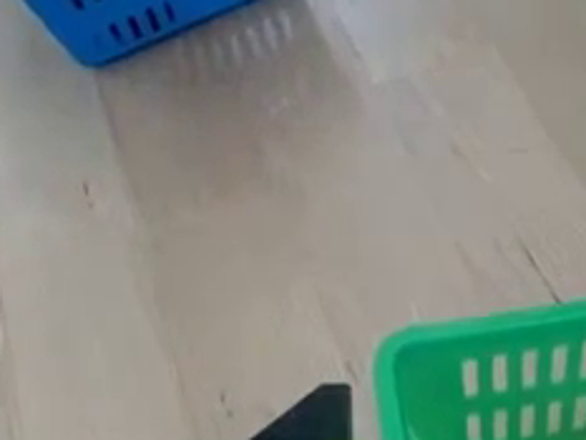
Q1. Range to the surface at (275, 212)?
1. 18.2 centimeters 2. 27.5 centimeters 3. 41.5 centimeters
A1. 2.

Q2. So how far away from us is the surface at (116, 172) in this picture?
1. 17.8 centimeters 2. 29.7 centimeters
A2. 2.

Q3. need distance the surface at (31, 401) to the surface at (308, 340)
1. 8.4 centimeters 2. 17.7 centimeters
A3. 1.

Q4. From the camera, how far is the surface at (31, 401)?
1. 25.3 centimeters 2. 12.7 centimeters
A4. 1.

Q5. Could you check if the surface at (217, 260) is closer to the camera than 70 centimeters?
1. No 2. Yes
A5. 2.

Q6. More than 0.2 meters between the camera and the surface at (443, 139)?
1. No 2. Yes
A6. 2.

